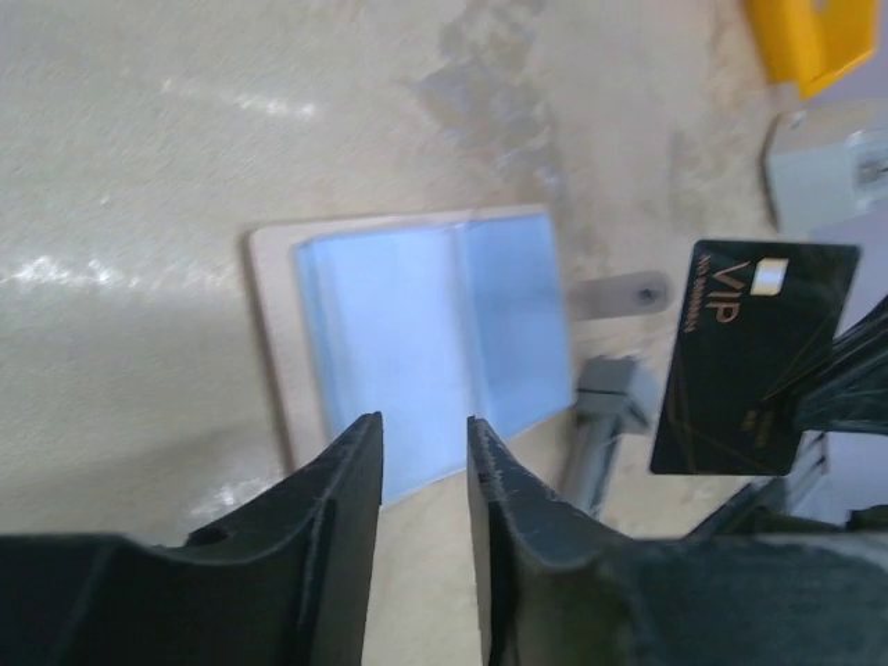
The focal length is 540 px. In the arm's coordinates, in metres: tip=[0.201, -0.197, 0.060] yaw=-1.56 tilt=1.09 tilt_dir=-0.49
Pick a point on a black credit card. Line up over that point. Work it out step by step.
Black credit card: at (763, 305)
Where the gripper would land: (333, 414)
Offset right in the image ≈ 0.091 m
Offset up in the image ≈ 0.036 m
Image right, in the arm's axes = (cos(yaw), sin(yaw)) = (cos(-1.56), sin(-1.56)) = (0.011, -1.000)
Image up, in the arm's axes = (-sin(yaw), cos(yaw)) = (1.000, 0.011)
Move = offset right × image right + offset up × image up = 0.091 × (0.011, -1.000) + 0.036 × (1.000, 0.011) = (0.037, -0.091) m
Target = tip + move = (0.201, -0.197) + (0.037, -0.091) = (0.238, -0.288) m
Length of the move = √(0.037² + (-0.091)²) = 0.098 m
Lined up before the move (within 0.02 m)? 0.098 ≥ 0.02, so no
